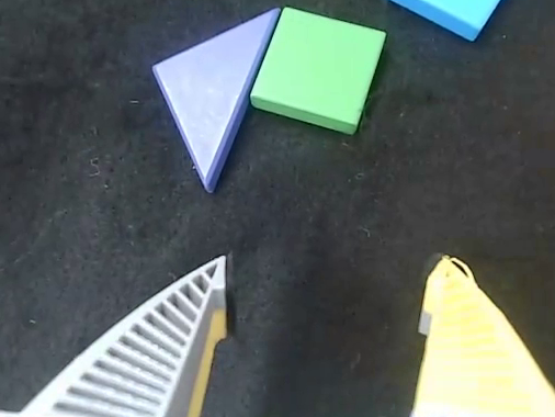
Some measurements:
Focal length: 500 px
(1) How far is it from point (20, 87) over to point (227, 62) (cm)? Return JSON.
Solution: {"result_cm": 7.7}
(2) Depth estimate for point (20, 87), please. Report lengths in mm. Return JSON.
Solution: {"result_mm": 177}
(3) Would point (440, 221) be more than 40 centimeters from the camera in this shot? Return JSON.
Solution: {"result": false}
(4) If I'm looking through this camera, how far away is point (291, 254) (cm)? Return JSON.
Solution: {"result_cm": 16.6}
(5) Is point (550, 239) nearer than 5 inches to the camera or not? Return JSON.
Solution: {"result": false}
